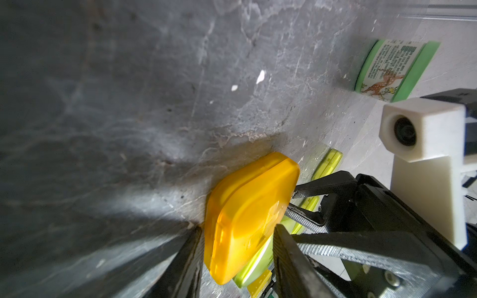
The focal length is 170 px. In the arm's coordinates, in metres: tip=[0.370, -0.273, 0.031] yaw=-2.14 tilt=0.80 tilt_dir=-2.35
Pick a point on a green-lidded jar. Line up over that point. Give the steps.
Green-lidded jar: at (398, 60)
Going straight down, the gripper lands at: (237, 236)
Error right in the image: about 0.219 m
Error up in the image: about 0.061 m
Image right, in the arm's axes = (cos(yaw), sin(yaw)) = (cos(-2.14), sin(-2.14)) = (-0.539, -0.842)
Image up, in the arm's axes = (-sin(yaw), cos(yaw)) = (0.842, -0.539)
Move = error right * image right + error up * image up = 0.219 * (-0.539, -0.842) + 0.061 * (0.842, -0.539) = (-0.067, -0.217) m
New position = tip + move = (0.370, -0.273) + (-0.067, -0.217) = (0.303, -0.490) m
Distance to move = sqrt((-0.067)^2 + (-0.217)^2) = 0.227 m
Lined up already (within 0.02 m)? 0.227 >= 0.02, so no
